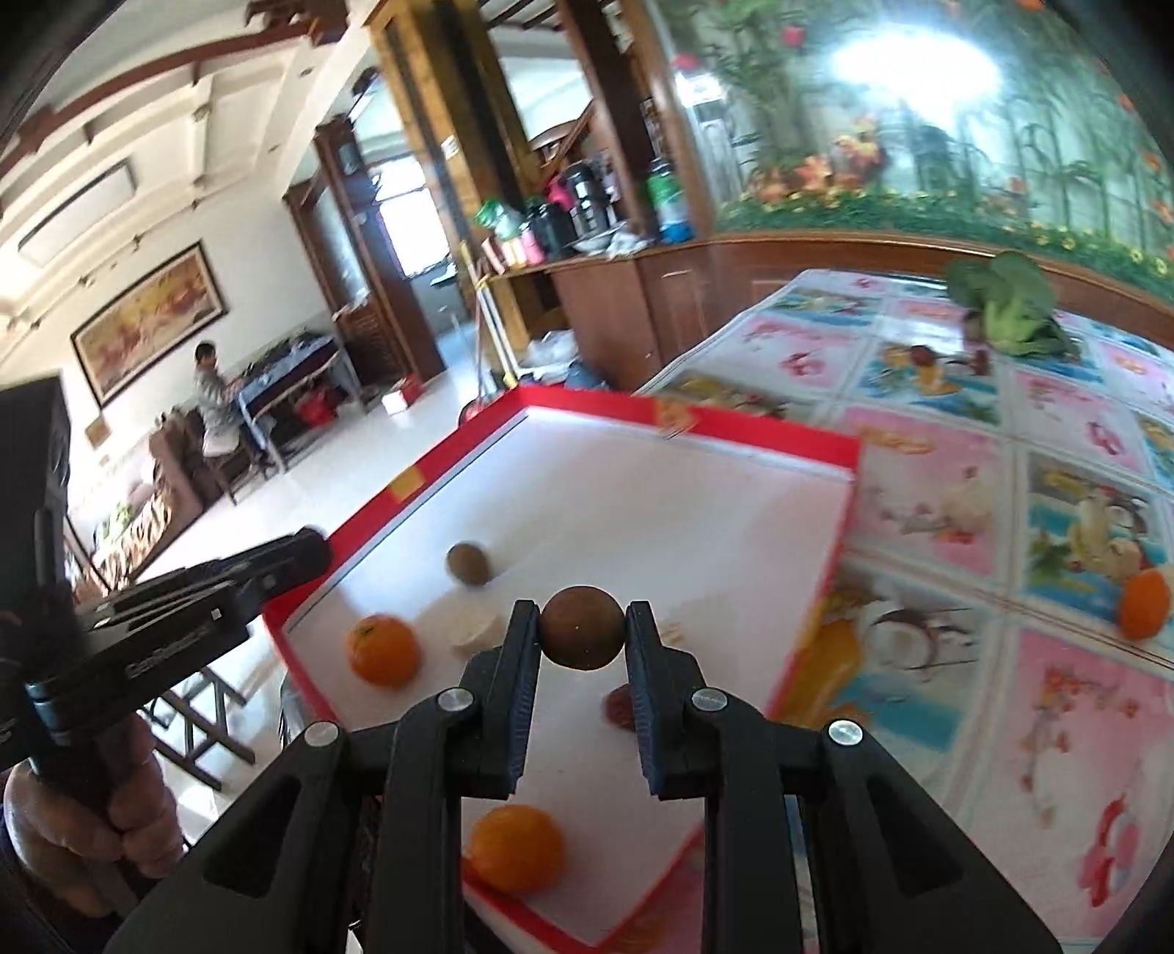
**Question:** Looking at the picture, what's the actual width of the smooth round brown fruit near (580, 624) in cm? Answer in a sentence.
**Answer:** The smooth round brown fruit near (580, 624) has a width of 2.1 centimeters.

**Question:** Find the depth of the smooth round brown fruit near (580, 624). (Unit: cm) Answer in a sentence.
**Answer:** The distance from the camera to the smooth round brown fruit near (580, 624) is 10.9 centimeters.

